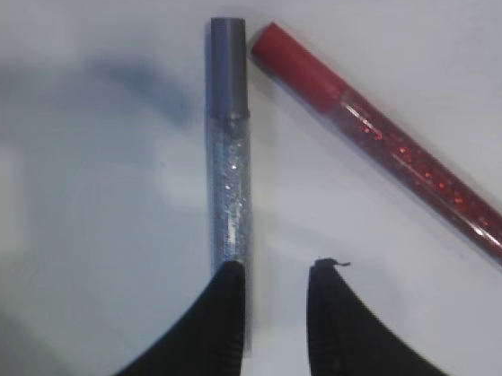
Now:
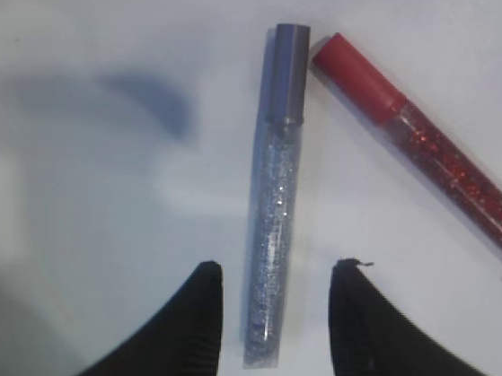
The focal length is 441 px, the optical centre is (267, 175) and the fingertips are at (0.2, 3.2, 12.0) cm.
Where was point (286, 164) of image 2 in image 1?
[236, 159]
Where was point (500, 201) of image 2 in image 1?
[448, 181]
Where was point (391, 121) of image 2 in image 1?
[335, 109]
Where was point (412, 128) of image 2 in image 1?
[356, 114]
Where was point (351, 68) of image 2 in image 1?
[289, 58]
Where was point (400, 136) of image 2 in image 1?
[346, 123]
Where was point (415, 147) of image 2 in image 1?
[360, 133]
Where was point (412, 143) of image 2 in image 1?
[357, 129]
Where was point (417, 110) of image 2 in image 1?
[358, 96]
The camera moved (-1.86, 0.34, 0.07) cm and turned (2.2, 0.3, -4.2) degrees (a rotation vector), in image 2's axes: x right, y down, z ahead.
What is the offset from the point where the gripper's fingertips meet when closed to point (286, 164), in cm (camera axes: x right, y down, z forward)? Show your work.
In image 1: (236, 159)
Lens distortion: small
With the camera's turn undone = (236, 159) rotated by (-2.2, -0.3, 4.2) degrees = (234, 174)
Parallax in x = 234 − 286 = -52 px
Pixels from centre = 234 − 267 = -33 px
Depth = (focal length × move right − pixels from centre × move ahead) ÷ parallax = (441 × (-1.86) − (-33) × 0.07) ÷ (-52) = (-820.26 − (-2.31)) ÷ (-52) = -817.95 ÷ (-52) = 15.7 cm
Right of the camera = (x − centre x) × depth ÷ focal length = (286 − 267) × 15.7 ÷ 441 = 0.7 cm
Down from the camera = (y − centre y) × depth ÷ focal length = (164 − 175) × 15.7 ÷ 441 = -0.4 cm
From the fingertips = (right, down, depth) − fingertips = (0.7, -0.4, 15.7) − (0.2, 3.2, 12.0) = (0.5, -3.6, 3.7) cm
Would the fingertips close on that exact spot? no
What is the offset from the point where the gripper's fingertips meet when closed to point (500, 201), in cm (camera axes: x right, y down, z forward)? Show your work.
In image 1: (448, 181)
Lens distortion: small
With the camera's turn undone = (448, 181) rotated by (-2.2, -0.3, 4.2) degrees = (444, 211)
Parallax in x = 444 − 500 = -56 px
Pixels from centre = 444 − 267 = 177 px
Depth = (focal length × move right − pixels from centre × move ahead) ÷ parallax = (441 × (-1.86) − 177 × 0.07) ÷ (-56) = (-820.26 − 12.39) ÷ (-56) = -832.65 ÷ (-56) = 14.9 cm
Right of the camera = (x − centre x) × depth ÷ focal length = (500 − 267) × 14.9 ÷ 441 = 7.9 cm
Down from the camera = (y − centre y) × depth ÷ focal length = (201 − 175) × 14.9 ÷ 441 = 0.9 cm
From the fingertips = (right, down, depth) − fingertips = (7.9, 0.9, 14.9) − (0.2, 3.2, 12.0) = (7.7, -2.3, 2.9) cm
Would the fingertips close on that exact spot? no
